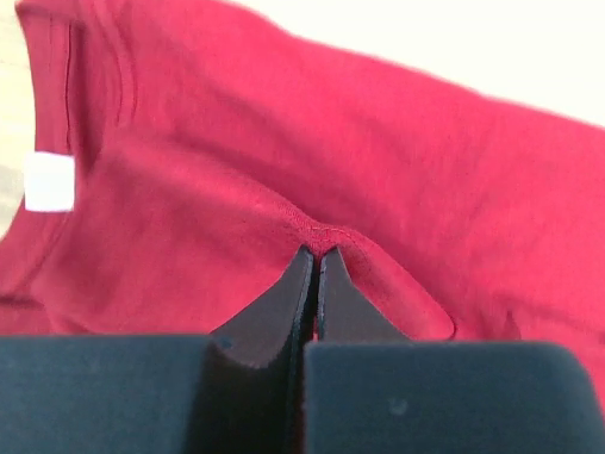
Could you estimate how far the small white sewn-in label is from the camera?

It's 22.5 cm away.

The small white sewn-in label at pixel column 48, row 173 is how far from the red cloth at pixel column 231, row 141?

I'd say 9.0 cm.

Can I get the width of the small white sewn-in label?

I'd estimate 2.3 cm.

